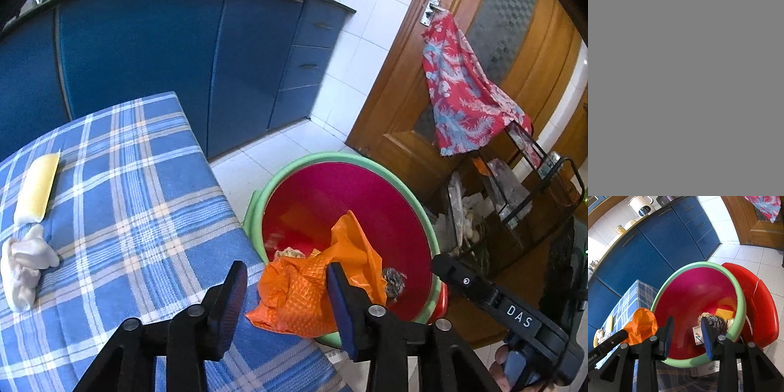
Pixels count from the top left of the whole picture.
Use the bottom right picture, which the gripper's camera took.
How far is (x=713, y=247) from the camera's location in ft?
3.698

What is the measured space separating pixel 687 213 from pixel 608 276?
911 millimetres

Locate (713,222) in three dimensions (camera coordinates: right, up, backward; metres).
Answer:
(0.326, 0.866, -0.958)

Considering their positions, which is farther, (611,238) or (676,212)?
(611,238)

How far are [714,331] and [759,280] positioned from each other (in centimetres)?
18.2

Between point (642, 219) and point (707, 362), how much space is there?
871 millimetres

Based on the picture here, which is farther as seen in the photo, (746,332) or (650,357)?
(746,332)

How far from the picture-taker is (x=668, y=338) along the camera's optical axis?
0.283 feet

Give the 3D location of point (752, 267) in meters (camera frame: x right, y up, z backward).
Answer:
(0.608, 0.247, -0.745)

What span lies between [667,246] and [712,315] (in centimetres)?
67.7

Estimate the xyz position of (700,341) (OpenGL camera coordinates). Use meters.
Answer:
(0.054, -0.170, -0.332)

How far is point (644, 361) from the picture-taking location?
5.1 centimetres

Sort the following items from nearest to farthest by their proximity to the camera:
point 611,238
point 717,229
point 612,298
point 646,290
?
point 646,290
point 612,298
point 611,238
point 717,229

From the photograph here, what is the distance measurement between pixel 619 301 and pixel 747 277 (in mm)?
559

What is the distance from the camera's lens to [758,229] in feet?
2.063

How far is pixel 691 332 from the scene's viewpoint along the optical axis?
37.8cm

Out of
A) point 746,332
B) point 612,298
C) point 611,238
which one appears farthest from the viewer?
point 611,238

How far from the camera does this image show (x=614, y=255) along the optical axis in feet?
1.759

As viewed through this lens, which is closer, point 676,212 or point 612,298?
point 612,298

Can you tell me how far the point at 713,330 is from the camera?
0.093 metres

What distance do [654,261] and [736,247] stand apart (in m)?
0.941

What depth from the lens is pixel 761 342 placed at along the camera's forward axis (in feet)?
0.571

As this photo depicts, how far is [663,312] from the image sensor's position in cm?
30.2
